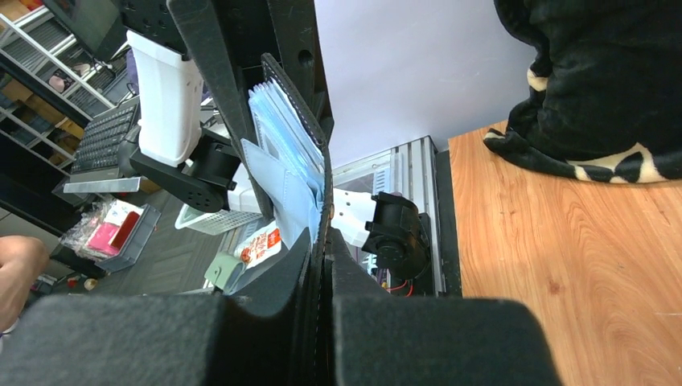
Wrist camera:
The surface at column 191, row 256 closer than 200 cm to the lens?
no
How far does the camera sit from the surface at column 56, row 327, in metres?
0.032
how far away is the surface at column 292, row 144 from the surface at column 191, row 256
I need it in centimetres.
278.4
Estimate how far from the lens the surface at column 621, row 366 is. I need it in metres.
0.355
